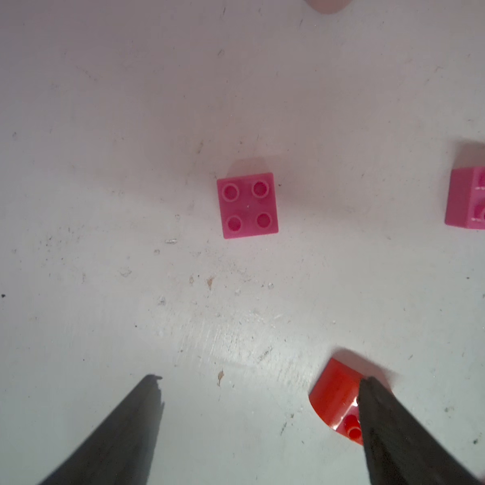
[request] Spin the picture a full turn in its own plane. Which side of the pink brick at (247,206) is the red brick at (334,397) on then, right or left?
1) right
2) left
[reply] 1
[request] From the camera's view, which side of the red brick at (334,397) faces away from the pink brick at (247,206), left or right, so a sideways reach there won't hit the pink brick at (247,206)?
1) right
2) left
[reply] 1
